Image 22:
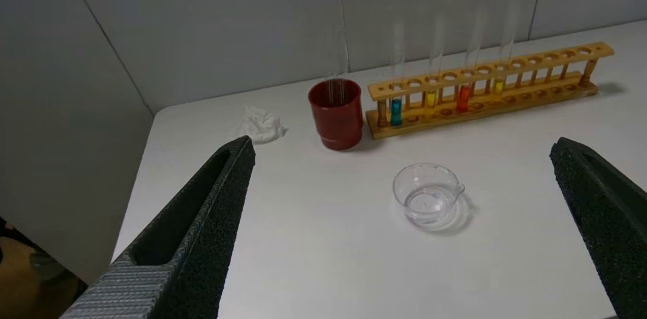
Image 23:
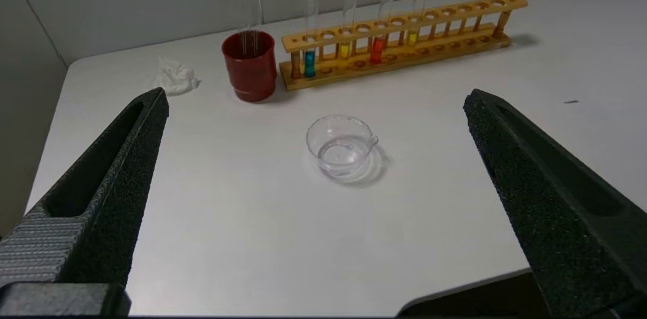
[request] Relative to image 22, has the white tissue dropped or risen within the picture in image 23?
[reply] risen
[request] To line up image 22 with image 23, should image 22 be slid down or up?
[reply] up
